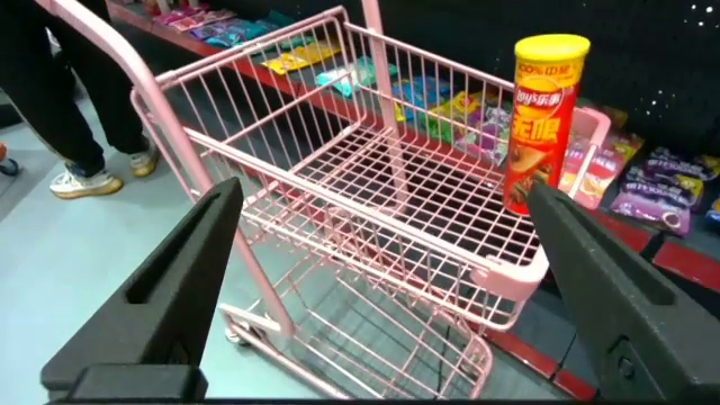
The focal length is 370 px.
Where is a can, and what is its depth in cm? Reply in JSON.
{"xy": [543, 118], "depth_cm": 39.5}
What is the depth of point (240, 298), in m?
1.086
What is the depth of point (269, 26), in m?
1.242
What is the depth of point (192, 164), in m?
0.422
